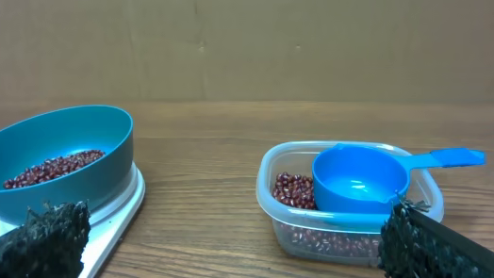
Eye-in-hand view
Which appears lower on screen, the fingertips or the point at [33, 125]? In the 2D image, the fingertips appear lower than the point at [33, 125].
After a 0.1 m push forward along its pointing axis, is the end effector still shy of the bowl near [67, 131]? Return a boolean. True
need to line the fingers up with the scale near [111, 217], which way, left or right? Easy: left.
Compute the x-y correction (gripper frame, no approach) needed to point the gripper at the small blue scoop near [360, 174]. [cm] Move 12.9 cm to the right and 13.2 cm down.
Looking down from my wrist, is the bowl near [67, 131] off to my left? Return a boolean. True
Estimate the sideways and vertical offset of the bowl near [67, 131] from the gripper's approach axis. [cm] In gripper coordinates, pointing the fingers straight at the bowl near [67, 131] calls for a shift of 22.9 cm to the left and 12.4 cm down.
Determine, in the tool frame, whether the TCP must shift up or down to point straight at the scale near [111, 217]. In the gripper's frame, pointing straight at the scale near [111, 217] requires the gripper to move down.
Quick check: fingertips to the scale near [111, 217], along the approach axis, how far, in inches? Something like 6.9 in.
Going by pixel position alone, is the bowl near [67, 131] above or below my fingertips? In the picture, the bowl near [67, 131] is above the fingertips.
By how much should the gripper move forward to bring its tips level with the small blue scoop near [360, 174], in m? 0.198 m more.
